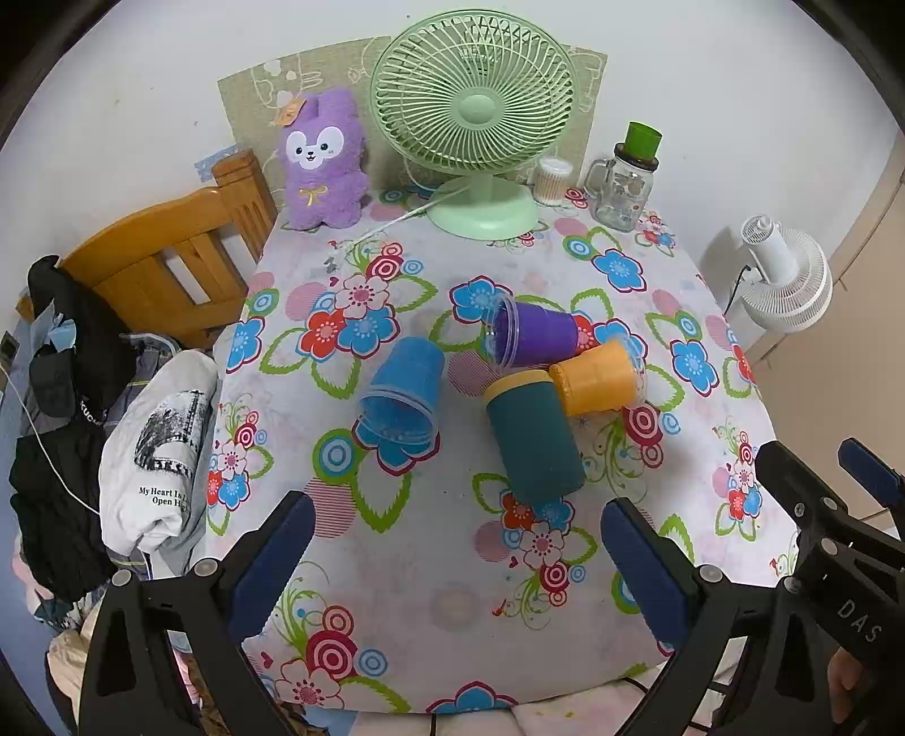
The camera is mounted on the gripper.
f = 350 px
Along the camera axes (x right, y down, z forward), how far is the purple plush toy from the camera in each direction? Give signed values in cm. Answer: (-18.8, -35.3, 37.0)
